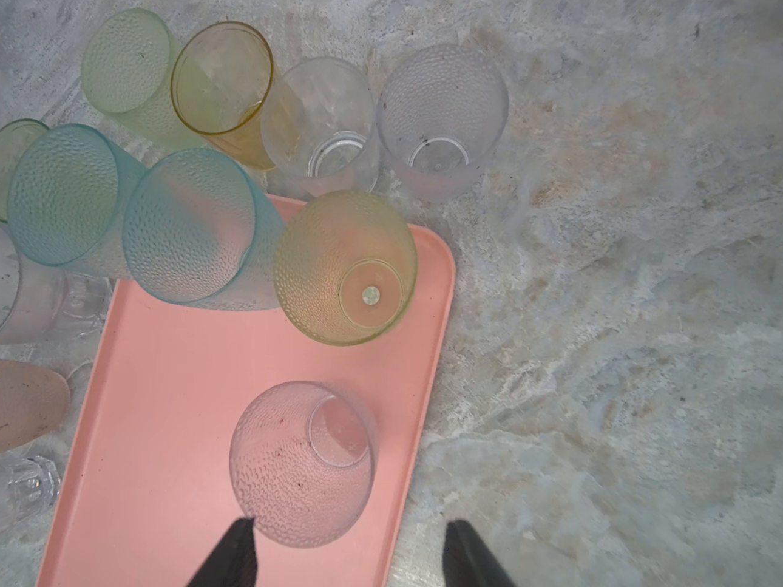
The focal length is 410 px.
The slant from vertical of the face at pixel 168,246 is 86°.
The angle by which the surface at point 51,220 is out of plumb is 88°.
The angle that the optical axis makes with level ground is 79°.
